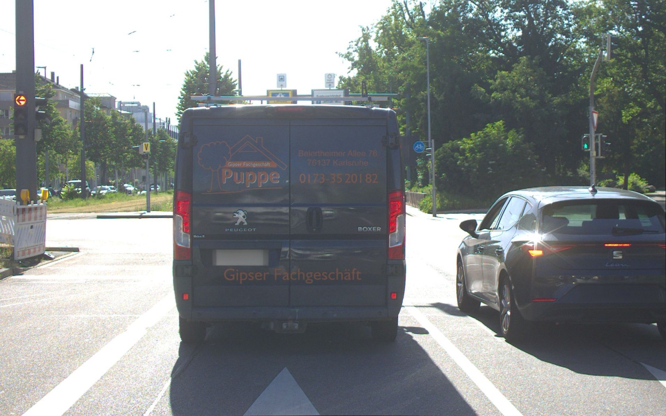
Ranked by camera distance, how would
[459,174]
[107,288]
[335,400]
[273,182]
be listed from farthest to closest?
[459,174]
[107,288]
[273,182]
[335,400]

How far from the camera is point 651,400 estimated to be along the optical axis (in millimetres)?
8246

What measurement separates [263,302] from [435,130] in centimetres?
5658

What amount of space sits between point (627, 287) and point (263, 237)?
320cm

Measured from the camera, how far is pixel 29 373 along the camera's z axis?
9352mm

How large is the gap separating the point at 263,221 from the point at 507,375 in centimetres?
244

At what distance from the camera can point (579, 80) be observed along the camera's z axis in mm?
68750

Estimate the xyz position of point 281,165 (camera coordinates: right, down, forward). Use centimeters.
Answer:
(-42, -33, 1018)

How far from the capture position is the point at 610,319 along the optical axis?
34.2 feet

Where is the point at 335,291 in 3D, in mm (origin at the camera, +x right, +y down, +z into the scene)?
(43, 748, 10245)

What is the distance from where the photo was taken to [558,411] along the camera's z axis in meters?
7.96

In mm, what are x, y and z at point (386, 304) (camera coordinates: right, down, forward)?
(480, 855, 10199)

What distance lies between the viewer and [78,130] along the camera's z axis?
3137 inches

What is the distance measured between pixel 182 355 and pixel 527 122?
182ft

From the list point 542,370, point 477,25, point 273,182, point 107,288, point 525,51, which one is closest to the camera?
point 542,370

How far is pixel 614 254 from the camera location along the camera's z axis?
10.4 m

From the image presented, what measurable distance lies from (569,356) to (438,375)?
1.59m

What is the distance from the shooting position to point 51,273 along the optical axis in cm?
1986

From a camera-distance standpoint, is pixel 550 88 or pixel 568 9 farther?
pixel 568 9

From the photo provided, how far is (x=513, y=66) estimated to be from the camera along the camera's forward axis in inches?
2779

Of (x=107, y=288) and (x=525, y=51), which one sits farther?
(x=525, y=51)

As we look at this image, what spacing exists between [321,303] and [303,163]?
1216mm

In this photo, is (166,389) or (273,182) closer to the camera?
(166,389)
